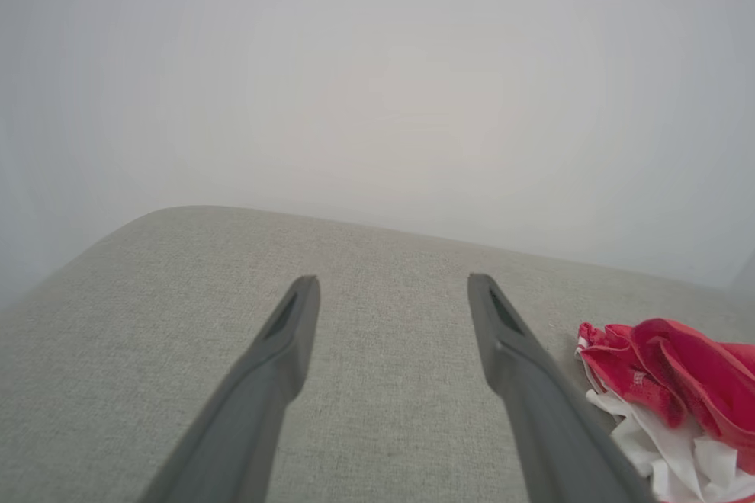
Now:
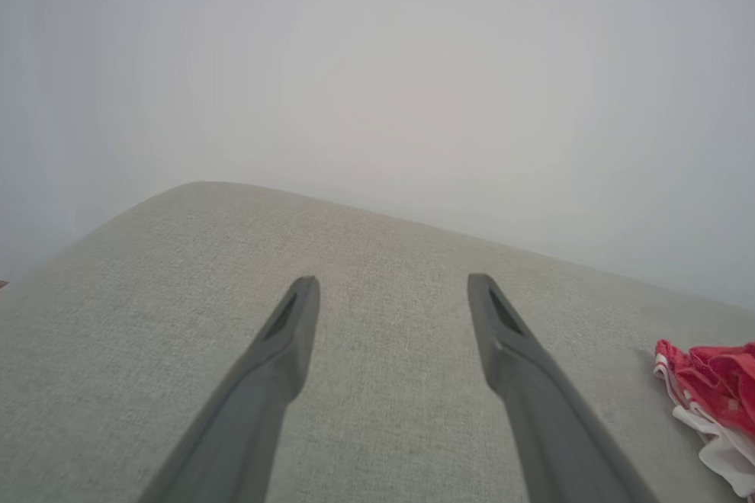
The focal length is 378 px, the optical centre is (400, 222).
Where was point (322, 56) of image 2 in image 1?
[286, 74]
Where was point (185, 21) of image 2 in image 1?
[146, 48]
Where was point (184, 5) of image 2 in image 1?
[144, 33]
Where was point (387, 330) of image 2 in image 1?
[363, 338]
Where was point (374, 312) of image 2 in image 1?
[349, 321]
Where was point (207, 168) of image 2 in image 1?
[179, 193]
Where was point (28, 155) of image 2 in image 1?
out of view
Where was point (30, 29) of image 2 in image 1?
out of view
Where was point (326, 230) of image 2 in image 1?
[300, 245]
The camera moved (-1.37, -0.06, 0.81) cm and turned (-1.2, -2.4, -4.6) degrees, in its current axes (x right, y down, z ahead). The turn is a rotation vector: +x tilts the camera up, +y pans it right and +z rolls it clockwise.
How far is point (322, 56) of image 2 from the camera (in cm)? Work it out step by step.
Same point in image 1: (286, 74)
Lens distortion: small
Without the rotation = (286, 74) rotated by (1.2, 2.4, 4.6) degrees = (315, 58)
Shift in x = 315 - 322 = -7 px, too small to triangulate
Estimated depth: about 54.9 cm
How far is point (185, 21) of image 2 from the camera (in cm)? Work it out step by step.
Same point in image 1: (146, 48)
Lens distortion: small
Without the rotation = (146, 48) rotated by (1.2, 2.4, 4.6) degrees = (181, 24)
Shift in x = 181 - 185 = -4 px, too small to triangulate
Estimated depth: about 54.2 cm
